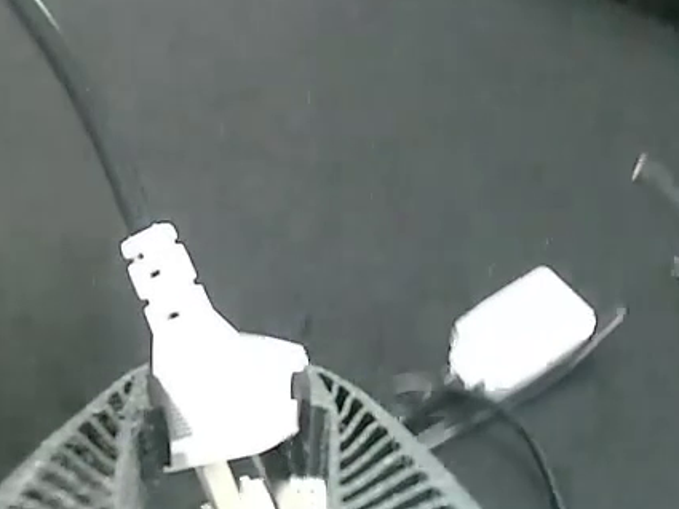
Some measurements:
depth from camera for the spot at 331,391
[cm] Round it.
12cm
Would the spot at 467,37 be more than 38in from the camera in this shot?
no
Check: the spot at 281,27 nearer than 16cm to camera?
no
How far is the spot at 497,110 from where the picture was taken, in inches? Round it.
15in
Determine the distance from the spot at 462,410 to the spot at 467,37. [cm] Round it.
22cm
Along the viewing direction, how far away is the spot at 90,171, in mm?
325mm
